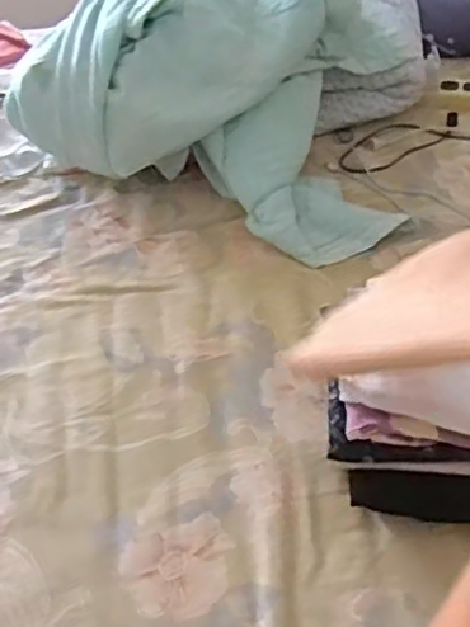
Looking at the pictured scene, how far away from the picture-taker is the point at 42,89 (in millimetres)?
1206

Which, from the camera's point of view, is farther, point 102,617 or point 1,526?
point 1,526

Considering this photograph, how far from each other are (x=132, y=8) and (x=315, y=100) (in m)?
0.32

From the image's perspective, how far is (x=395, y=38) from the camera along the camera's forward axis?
1307 millimetres

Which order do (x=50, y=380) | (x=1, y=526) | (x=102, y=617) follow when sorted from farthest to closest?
(x=50, y=380) > (x=1, y=526) > (x=102, y=617)

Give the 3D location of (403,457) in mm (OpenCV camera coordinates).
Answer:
(166, 142, 744)

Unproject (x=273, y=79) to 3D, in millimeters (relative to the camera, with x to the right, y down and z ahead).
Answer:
(60, -354, 1150)

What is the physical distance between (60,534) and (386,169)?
0.78m

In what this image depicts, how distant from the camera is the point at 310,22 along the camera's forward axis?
1133 millimetres

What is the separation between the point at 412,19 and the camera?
1466 mm

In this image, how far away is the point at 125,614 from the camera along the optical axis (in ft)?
2.31

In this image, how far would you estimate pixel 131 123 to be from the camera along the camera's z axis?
45.31 inches

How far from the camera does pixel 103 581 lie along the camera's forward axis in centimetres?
73.2

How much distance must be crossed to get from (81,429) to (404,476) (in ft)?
1.18

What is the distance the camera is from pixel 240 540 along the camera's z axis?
2.464 feet

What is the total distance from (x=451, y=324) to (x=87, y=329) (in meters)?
0.54

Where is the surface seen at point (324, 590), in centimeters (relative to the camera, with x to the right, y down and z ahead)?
(8.3, 25.5, 70.1)

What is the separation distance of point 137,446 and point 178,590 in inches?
7.43

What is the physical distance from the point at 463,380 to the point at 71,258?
2.087ft

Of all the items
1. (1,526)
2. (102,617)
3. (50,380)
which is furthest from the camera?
(50,380)

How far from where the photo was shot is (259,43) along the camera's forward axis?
1.14 meters

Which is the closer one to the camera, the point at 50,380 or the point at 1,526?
the point at 1,526
